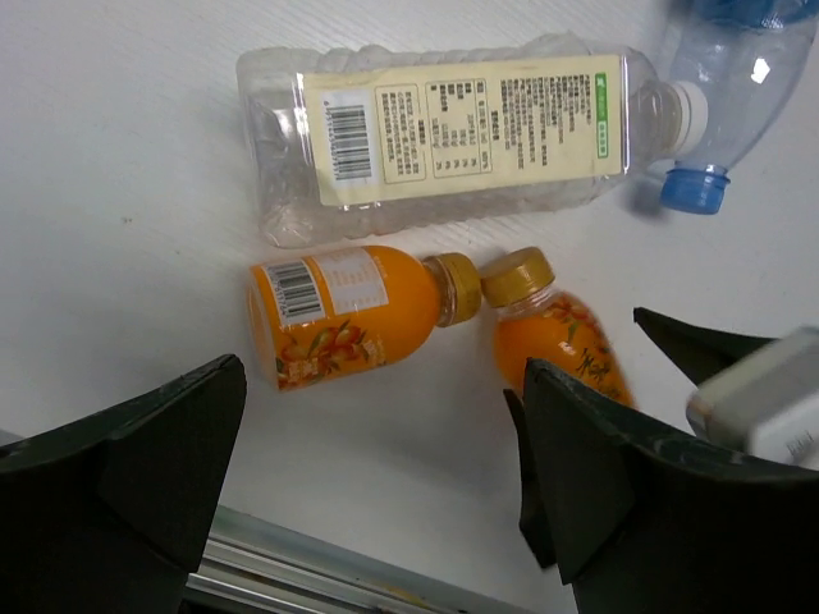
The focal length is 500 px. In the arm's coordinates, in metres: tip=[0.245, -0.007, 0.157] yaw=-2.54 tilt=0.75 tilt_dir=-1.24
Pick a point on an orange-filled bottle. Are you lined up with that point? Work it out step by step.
Orange-filled bottle: pixel (351, 310)
Where the gripper would land if lowered straight down: (346, 320)
Gap right in the picture: about 0.002 m
Gap up in the picture: about 0.005 m
Picture right, in the arm's axes = (cos(yaw), sin(yaw)) = (cos(-2.54), sin(-2.54)) = (-0.824, -0.566)
Picture up, in the arm's axes = (-sin(yaw), cos(yaw)) = (0.566, -0.824)
Move = gap right * picture right + gap up * picture up = 0.002 * (-0.824, -0.566) + 0.005 * (0.566, -0.824) = (0.001, -0.005) m
Target = tip + move = (0.245, -0.007) + (0.001, -0.005) = (0.246, -0.012) m
Length of the move = sqrt(0.001^2 + (-0.005)^2) = 0.005 m
Lined up (within 0.02 m)? 0.005 < 0.02, so yes
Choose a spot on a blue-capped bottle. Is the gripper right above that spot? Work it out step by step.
Blue-capped bottle: pixel (744, 50)
Where the gripper would land if lowered straight down: (346, 320)
Gap right in the picture: about 0.215 m
Gap up in the picture: about 0.135 m
Picture right, in the arm's axes = (cos(yaw), sin(yaw)) = (cos(-2.54), sin(-2.54)) = (-0.824, -0.566)
Picture up, in the arm's axes = (-sin(yaw), cos(yaw)) = (0.566, -0.824)
Move = gap right * picture right + gap up * picture up = 0.215 * (-0.824, -0.566) + 0.135 * (0.566, -0.824) = (-0.101, -0.233) m
Target = tip + move = (0.245, -0.007) + (-0.101, -0.233) = (0.144, -0.240) m
Length of the move = sqrt((-0.101)^2 + (-0.233)^2) = 0.254 m
Lined up (within 0.02 m)? 0.254 >= 0.02, so no
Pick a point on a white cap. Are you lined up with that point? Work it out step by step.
White cap: pixel (692, 99)
Where the gripper would land if lowered straight down: (346, 320)
Gap right in the picture: about 0.177 m
Gap up in the picture: about 0.106 m
Picture right, in the arm's axes = (cos(yaw), sin(yaw)) = (cos(-2.54), sin(-2.54)) = (-0.824, -0.566)
Picture up, in the arm's axes = (-sin(yaw), cos(yaw)) = (0.566, -0.824)
Move = gap right * picture right + gap up * picture up = 0.177 * (-0.824, -0.566) + 0.106 * (0.566, -0.824) = (-0.086, -0.188) m
Target = tip + move = (0.245, -0.007) + (-0.086, -0.188) = (0.159, -0.195) m
Length of the move = sqrt((-0.086)^2 + (-0.188)^2) = 0.207 m
Lined up (within 0.02 m)? 0.207 >= 0.02, so no
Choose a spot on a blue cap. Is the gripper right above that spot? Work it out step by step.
Blue cap: pixel (692, 191)
Where the gripper would land if lowered straight down: (346, 320)
Gap right in the picture: about 0.198 m
Gap up in the picture: about 0.062 m
Picture right, in the arm's axes = (cos(yaw), sin(yaw)) = (cos(-2.54), sin(-2.54)) = (-0.824, -0.566)
Picture up, in the arm's axes = (-sin(yaw), cos(yaw)) = (0.566, -0.824)
Move = gap right * picture right + gap up * picture up = 0.198 * (-0.824, -0.566) + 0.062 * (0.566, -0.824) = (-0.128, -0.163) m
Target = tip + move = (0.245, -0.007) + (-0.128, -0.163) = (0.117, -0.170) m
Length of the move = sqrt((-0.128)^2 + (-0.163)^2) = 0.207 m
Lined up (within 0.02 m)? 0.207 >= 0.02, so no
